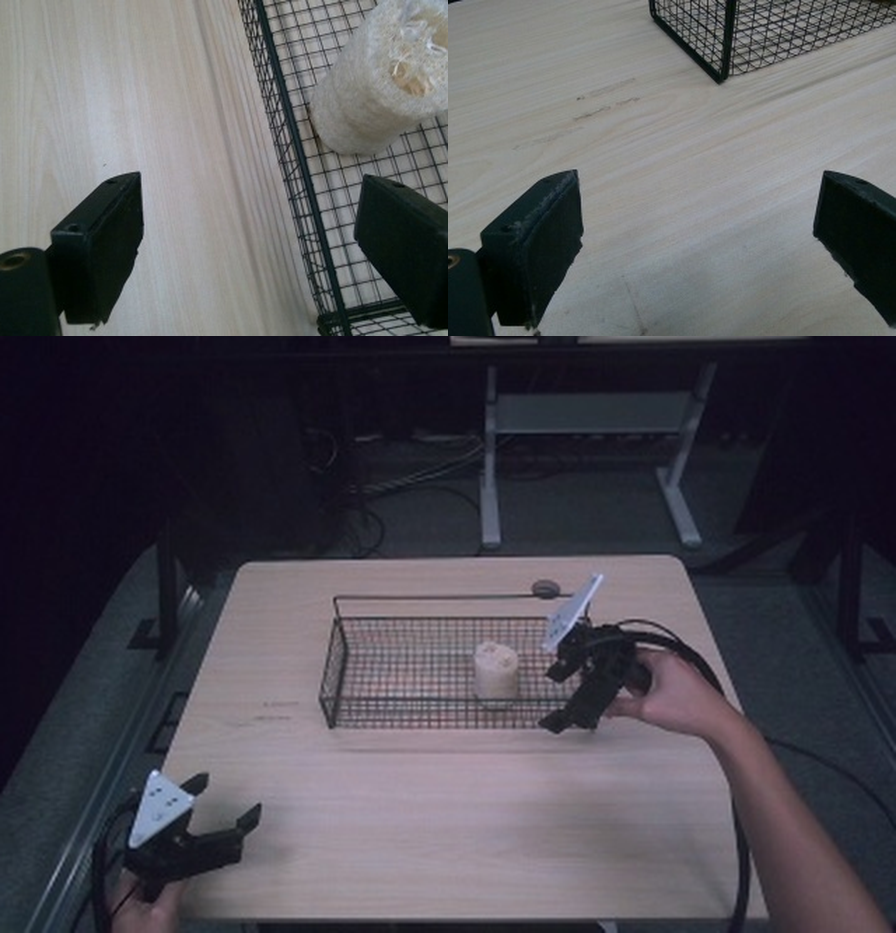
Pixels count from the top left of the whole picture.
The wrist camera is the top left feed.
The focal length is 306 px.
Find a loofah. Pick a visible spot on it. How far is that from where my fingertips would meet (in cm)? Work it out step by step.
Where the fingertips would meet: pixel (243, 185), depth ≈ 11.2 cm
Loofah: pixel (391, 77), depth ≈ 14.8 cm
Ahead = object depth - fingertip depth = 14.8 - 11.2 = 3.6 cm
Right of the fingertips ≈ 7.5 cm
Down from the fingertips ≈ -5.1 cm
Distance = sqrt(ahead^2 + right^2 + down^2) = sqrt(3.6^2 + 7.5^2 + (-5.1)^2) = 9.8 cm
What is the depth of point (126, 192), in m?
0.085
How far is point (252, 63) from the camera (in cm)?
23.8
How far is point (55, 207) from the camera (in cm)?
22.5
